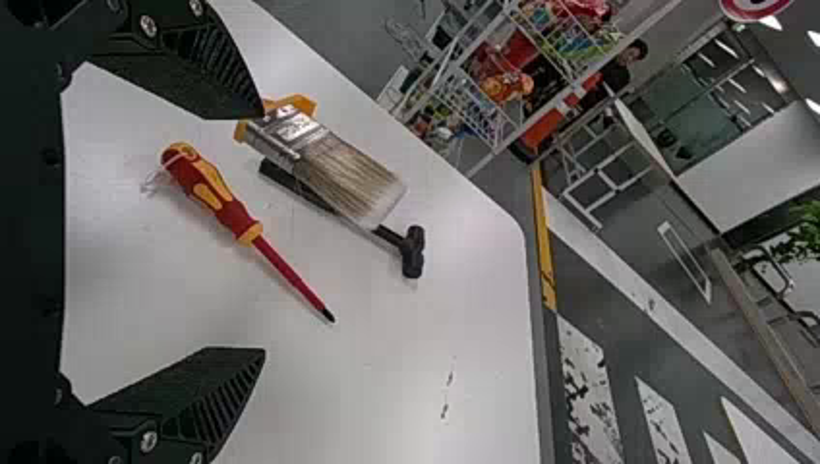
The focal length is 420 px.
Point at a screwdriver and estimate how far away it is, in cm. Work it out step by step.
Position in the image: (198, 176)
Edge pixels: (168, 148), (325, 306)
Size in pixels = √((325 - 168)² + (306 - 148)²) = 223 px
True size ≈ 18.3 cm
Distance from the camera = focal length × true size / size in pixels = 420 × 18.3 / 223 = 34.5 cm
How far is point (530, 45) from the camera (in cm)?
151.5
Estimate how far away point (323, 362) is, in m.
0.351
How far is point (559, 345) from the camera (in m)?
2.075
